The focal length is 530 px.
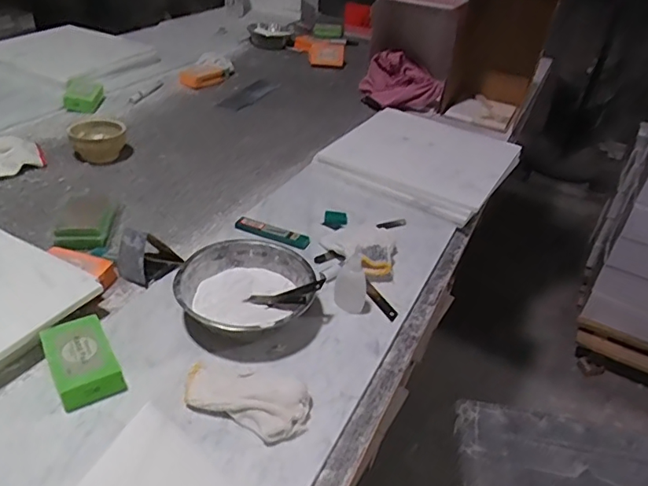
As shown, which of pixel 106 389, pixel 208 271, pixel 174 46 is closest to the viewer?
pixel 106 389

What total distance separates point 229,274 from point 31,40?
90.4cm

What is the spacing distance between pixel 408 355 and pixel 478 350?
113.6 cm

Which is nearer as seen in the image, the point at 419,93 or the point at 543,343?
the point at 419,93

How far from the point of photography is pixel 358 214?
87.5cm

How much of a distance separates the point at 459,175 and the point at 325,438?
55.6 centimetres

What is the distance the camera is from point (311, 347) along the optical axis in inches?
24.46

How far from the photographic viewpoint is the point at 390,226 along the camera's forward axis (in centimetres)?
85.6

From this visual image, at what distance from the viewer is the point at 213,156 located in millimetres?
1003

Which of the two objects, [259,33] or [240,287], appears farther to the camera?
[259,33]

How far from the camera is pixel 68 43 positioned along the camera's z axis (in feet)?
4.002

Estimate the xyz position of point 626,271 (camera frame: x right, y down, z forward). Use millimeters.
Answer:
(958, 91, 1668)

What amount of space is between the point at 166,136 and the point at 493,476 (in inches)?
32.71

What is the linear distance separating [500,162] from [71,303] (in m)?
0.764

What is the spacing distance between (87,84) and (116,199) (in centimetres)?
44.9

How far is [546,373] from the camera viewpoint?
1.699m

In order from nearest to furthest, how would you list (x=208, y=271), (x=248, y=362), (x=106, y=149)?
1. (x=248, y=362)
2. (x=208, y=271)
3. (x=106, y=149)

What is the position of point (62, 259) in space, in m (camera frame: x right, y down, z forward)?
(-0.328, 0.021, 0.661)

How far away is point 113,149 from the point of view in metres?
0.959

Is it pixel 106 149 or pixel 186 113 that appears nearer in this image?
pixel 106 149

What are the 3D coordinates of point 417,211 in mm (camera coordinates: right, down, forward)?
(156, -52, 882)

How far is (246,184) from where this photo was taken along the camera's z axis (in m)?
0.919

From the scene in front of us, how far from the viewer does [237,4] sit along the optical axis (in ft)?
6.031
